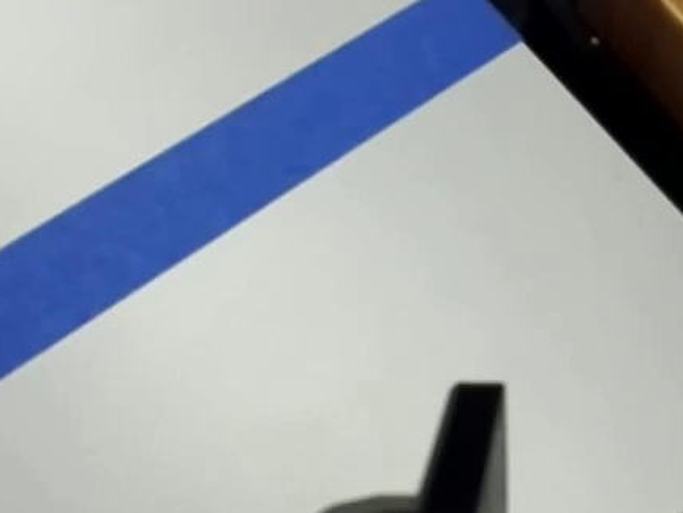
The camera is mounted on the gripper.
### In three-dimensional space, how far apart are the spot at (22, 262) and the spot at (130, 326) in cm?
around 2.6 cm

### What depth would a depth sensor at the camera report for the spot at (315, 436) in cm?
around 25.3 cm

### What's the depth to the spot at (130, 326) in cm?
around 26.0 cm

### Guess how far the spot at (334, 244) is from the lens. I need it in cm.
around 27.1 cm

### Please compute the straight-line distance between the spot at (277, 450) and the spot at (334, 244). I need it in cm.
around 4.9 cm

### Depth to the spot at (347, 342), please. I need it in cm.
around 26.3 cm

